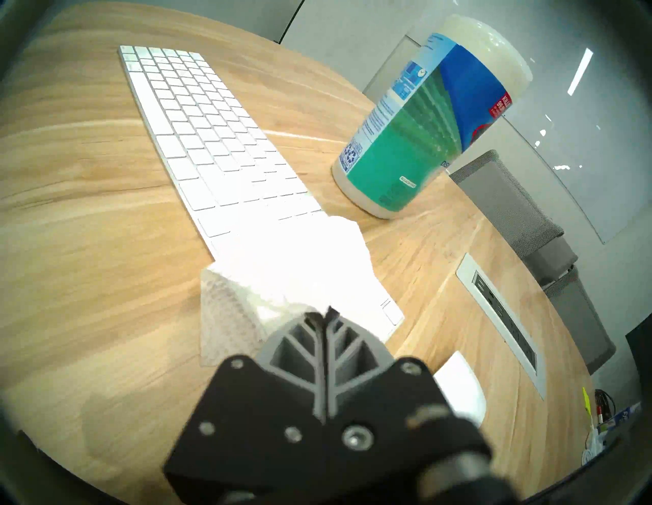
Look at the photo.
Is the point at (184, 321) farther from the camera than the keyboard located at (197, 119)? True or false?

false

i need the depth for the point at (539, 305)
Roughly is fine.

The camera's distance to the point at (539, 305) comes out to 58cm.

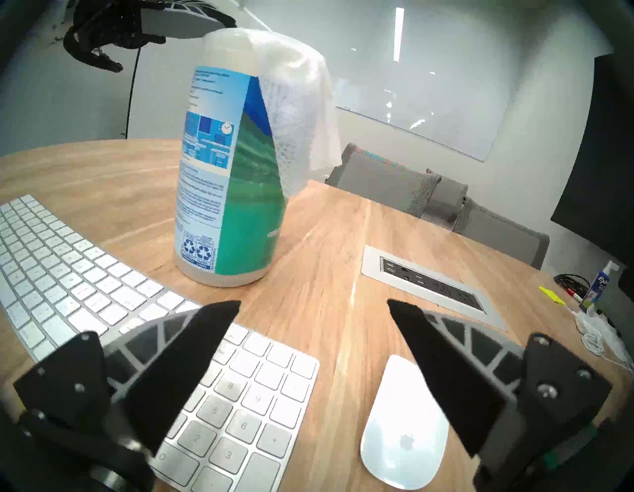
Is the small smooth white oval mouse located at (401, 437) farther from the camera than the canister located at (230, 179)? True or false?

false

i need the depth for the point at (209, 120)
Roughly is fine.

The camera's distance to the point at (209, 120) comes out to 17cm.

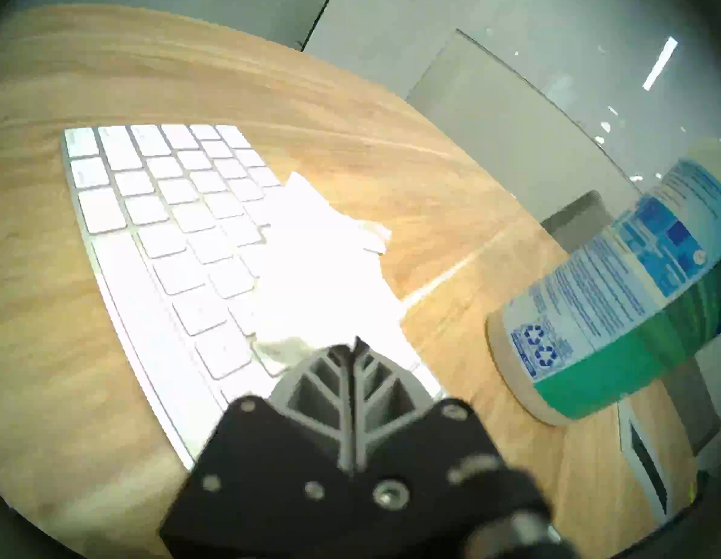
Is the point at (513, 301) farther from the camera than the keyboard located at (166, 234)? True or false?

true

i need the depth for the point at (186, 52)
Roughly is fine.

The camera's distance to the point at (186, 52) comes out to 25cm.

